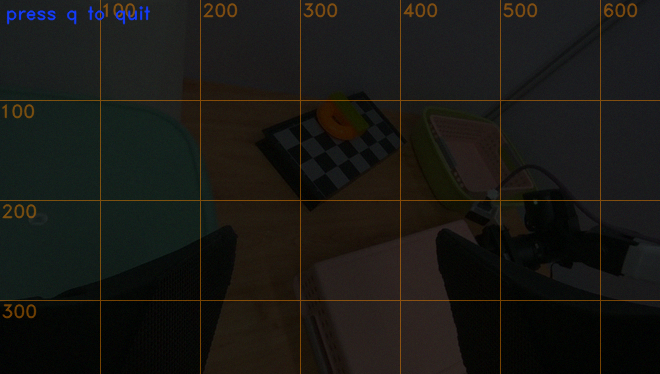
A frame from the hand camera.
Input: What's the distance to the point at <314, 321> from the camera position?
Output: 0.449 m
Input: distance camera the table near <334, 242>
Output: 0.575 m
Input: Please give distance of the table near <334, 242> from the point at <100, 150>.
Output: 0.417 m
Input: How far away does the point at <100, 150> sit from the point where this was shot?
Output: 0.199 m
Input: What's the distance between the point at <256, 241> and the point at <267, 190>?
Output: 0.093 m
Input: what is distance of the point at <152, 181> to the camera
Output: 0.205 m
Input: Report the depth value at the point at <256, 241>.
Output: 0.506 m
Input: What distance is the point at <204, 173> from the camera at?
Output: 0.229 m
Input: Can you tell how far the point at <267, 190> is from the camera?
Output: 0.560 m
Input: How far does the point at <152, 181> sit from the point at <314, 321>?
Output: 0.315 m
